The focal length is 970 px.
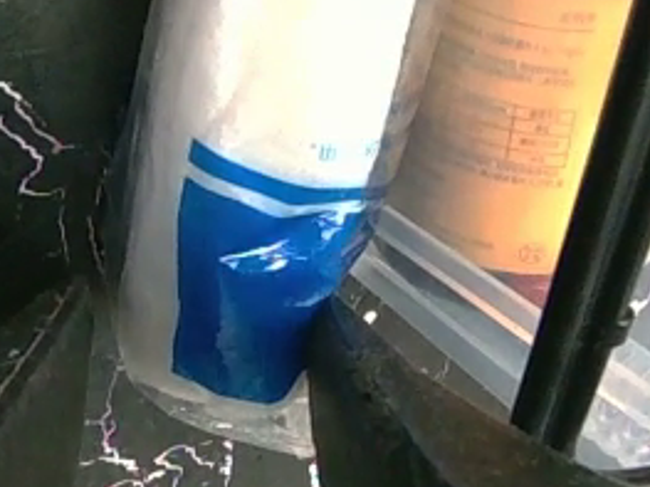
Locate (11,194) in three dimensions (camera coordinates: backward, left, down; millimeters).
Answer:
(-127, 42, -7)

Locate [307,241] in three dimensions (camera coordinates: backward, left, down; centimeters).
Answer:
(-12.3, 0.2, 0.0)

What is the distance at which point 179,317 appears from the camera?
0.129 metres

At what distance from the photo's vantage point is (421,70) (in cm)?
12.2

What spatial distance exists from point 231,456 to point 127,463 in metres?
0.030

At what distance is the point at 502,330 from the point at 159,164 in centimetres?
6.2

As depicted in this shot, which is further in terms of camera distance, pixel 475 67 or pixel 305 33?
pixel 475 67

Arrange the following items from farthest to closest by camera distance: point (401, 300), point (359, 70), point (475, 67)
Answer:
point (401, 300)
point (475, 67)
point (359, 70)

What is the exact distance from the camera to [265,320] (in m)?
0.128

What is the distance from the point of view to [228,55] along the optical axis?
0.109m

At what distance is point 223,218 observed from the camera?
11.9 centimetres

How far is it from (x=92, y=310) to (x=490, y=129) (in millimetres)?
65

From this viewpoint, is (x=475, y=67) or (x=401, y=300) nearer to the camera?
(x=475, y=67)

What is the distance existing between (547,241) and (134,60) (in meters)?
0.066

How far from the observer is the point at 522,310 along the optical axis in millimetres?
150

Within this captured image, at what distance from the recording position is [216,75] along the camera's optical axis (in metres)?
0.110

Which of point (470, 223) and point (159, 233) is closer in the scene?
point (159, 233)

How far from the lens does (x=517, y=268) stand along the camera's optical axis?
0.494 feet

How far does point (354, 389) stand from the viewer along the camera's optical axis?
4.10 inches

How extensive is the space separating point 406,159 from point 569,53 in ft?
0.103

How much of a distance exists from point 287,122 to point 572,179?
0.048 m

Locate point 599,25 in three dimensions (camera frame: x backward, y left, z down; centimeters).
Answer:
(-12.5, -3.4, -2.7)

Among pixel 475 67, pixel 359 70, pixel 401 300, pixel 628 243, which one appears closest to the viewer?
pixel 628 243
